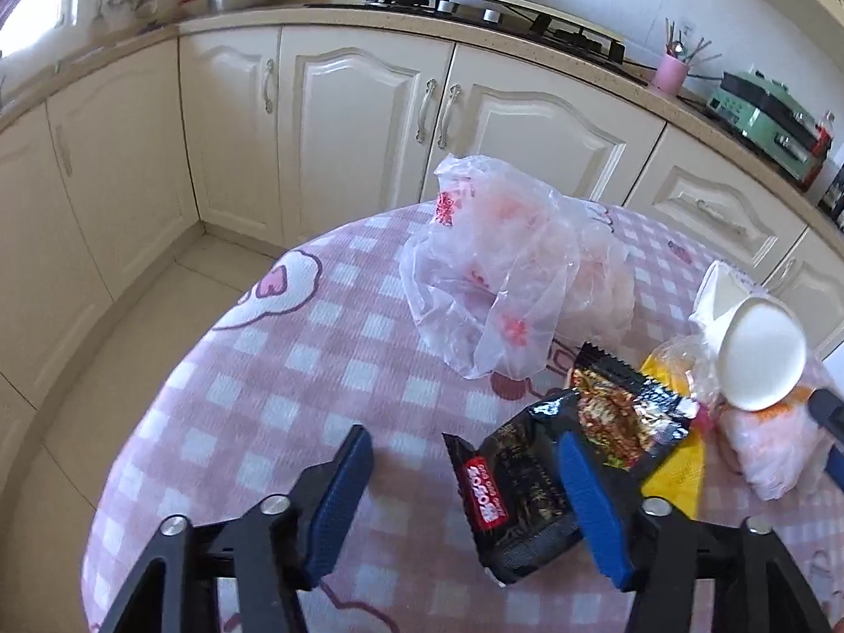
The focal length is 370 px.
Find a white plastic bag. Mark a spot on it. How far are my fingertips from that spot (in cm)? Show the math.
Where the fingertips would meet: at (463, 436), depth ≈ 13.1 cm
White plastic bag: at (510, 258), depth ≈ 14.9 cm
Ahead = object depth - fingertip depth = 14.9 - 13.1 = 1.8 cm
Right of the fingertips ≈ 1.9 cm
Down from the fingertips ≈ -6.8 cm
Straight-line distance = √(ahead² + right² + down²) = √(1.8² + 1.9² + (-6.8)²) = 7.3 cm
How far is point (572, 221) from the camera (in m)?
0.161
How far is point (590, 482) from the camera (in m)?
0.088
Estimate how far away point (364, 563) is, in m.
0.098
